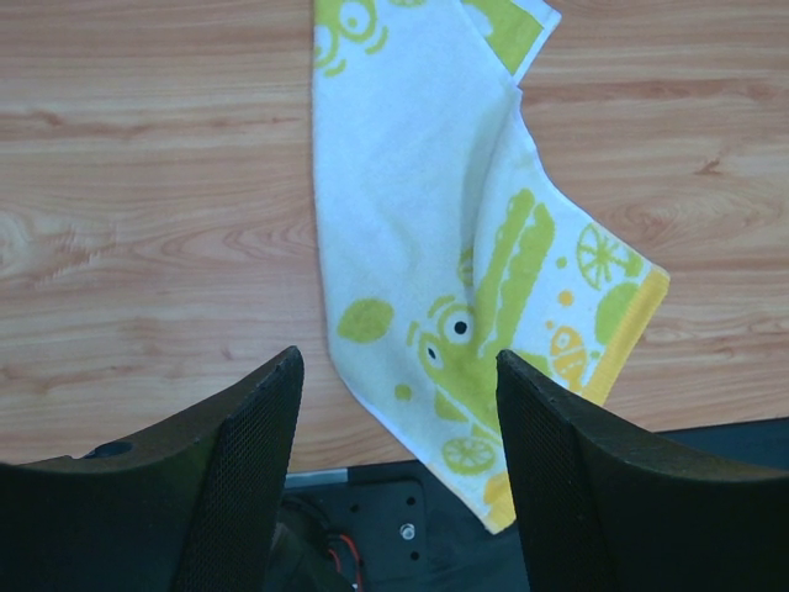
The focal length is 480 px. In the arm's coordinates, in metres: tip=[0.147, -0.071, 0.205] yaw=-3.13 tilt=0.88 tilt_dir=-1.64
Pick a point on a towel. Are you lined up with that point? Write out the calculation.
Towel: at (459, 259)
Going straight down, the gripper lands at: (376, 333)
Gap right in the image ≈ 0.061 m
Gap up in the image ≈ 0.053 m
Image right, in the arm's axes = (cos(yaw), sin(yaw)) = (cos(-3.13), sin(-3.13)) = (-1.000, -0.012)
Image up, in the arm's axes = (-sin(yaw), cos(yaw)) = (0.012, -1.000)
Move = gap right × image right + gap up × image up = 0.061 × (-1.000, -0.012) + 0.053 × (0.012, -1.000) = (-0.060, -0.054) m
New position = tip + move = (0.147, -0.071) + (-0.060, -0.054) = (0.087, -0.125) m
Length of the move = √((-0.060)² + (-0.054)²) = 0.081 m
Lined up (within 0.02 m)? 0.081 ≥ 0.02, so no
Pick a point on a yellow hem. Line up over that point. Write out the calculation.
Yellow hem: at (650, 295)
Going straight down, the gripper lands at: (376, 333)
Gap right in the image ≈ 0.208 m
Gap up in the image ≈ 0.028 m
Image right, in the arm's axes = (cos(yaw), sin(yaw)) = (cos(-3.13), sin(-3.13)) = (-1.000, -0.012)
Image up, in the arm's axes = (-sin(yaw), cos(yaw)) = (0.012, -1.000)
Move = gap right × image right + gap up × image up = 0.208 × (-1.000, -0.012) + 0.028 × (0.012, -1.000) = (-0.208, -0.030) m
New position = tip + move = (0.147, -0.071) + (-0.208, -0.030) = (-0.061, -0.101) m
Length of the move = √((-0.208)² + (-0.030)²) = 0.210 m
Lined up before the move (within 0.02 m)? 0.210 ≥ 0.02, so no
